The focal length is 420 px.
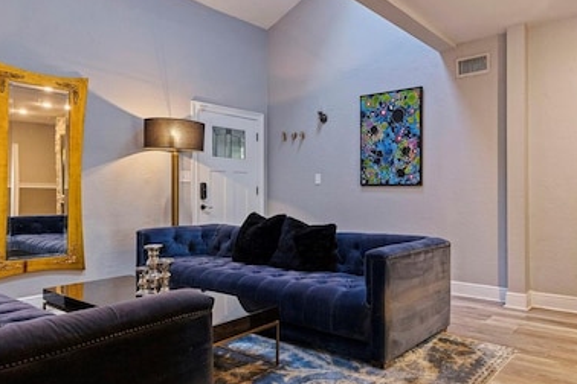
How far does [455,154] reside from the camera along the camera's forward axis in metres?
4.12

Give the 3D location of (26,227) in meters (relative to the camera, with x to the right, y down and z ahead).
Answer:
(-2.24, 0.31, 4.08)

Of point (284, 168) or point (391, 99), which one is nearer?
point (391, 99)

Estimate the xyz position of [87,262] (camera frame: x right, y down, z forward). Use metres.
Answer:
(-1.88, 0.68, 4.38)

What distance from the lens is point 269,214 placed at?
19.6 ft

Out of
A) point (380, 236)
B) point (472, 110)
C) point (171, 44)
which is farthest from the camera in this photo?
point (171, 44)

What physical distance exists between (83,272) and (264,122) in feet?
9.45

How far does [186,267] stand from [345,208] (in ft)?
7.04

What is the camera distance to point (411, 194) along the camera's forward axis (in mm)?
4467

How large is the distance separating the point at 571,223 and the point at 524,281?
66 cm

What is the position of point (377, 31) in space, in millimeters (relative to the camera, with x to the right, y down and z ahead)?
(1057, -1871, 4755)

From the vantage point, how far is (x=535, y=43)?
3565mm

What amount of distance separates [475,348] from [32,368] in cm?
252

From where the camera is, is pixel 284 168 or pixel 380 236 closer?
pixel 380 236

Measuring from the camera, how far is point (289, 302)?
109 inches

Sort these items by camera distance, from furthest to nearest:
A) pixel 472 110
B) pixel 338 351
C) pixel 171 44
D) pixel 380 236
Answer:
1. pixel 171 44
2. pixel 472 110
3. pixel 380 236
4. pixel 338 351

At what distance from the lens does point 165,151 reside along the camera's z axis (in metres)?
4.99

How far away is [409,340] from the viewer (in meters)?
2.62

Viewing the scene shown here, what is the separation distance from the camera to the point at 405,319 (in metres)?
2.56

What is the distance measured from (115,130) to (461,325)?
3.84 meters

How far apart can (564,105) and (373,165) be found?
2.04 metres

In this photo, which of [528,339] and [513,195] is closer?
[528,339]

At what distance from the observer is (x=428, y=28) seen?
367cm
